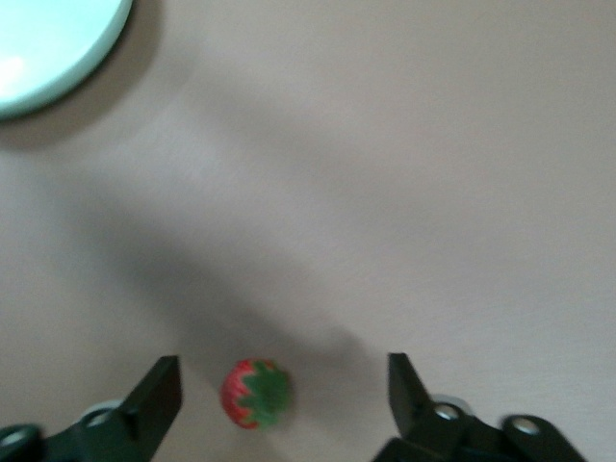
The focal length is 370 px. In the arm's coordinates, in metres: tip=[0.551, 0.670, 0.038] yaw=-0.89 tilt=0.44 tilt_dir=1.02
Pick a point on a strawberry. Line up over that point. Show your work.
Strawberry: pixel (255, 392)
Where the gripper would land: (297, 364)
Offset right in the picture ≈ -0.018 m
Offset up in the picture ≈ -0.011 m
Picture right, in the arm's axes = (cos(yaw), sin(yaw)) = (cos(-0.89), sin(-0.89)) = (0.629, -0.777)
Picture up, in the arm's axes = (-sin(yaw), cos(yaw)) = (0.777, 0.629)
Move = offset right × picture right + offset up × picture up = -0.018 × (0.629, -0.777) + (-0.011) × (0.777, 0.629) = (-0.020, 0.007) m
New position = tip + move = (0.551, 0.670) + (-0.020, 0.007) = (0.531, 0.677) m
Length of the move = √((-0.020)² + 0.007²) = 0.021 m
Lined up before the move (within 0.02 m)? 0.021 ≥ 0.02, so no
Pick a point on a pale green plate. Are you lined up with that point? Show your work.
Pale green plate: pixel (54, 40)
Where the gripper would land: (297, 364)
Offset right in the picture ≈ -0.170 m
Offset up in the picture ≈ 0.215 m
Picture right, in the arm's axes = (cos(yaw), sin(yaw)) = (cos(-0.89), sin(-0.89)) = (0.629, -0.777)
Picture up, in the arm's axes = (-sin(yaw), cos(yaw)) = (0.777, 0.629)
Move = offset right × picture right + offset up × picture up = -0.170 × (0.629, -0.777) + 0.215 × (0.777, 0.629) = (0.060, 0.267) m
New position = tip + move = (0.551, 0.670) + (0.060, 0.267) = (0.611, 0.937) m
Length of the move = √(0.060² + 0.267²) = 0.274 m
Lined up (within 0.02 m)? 0.274 ≥ 0.02, so no
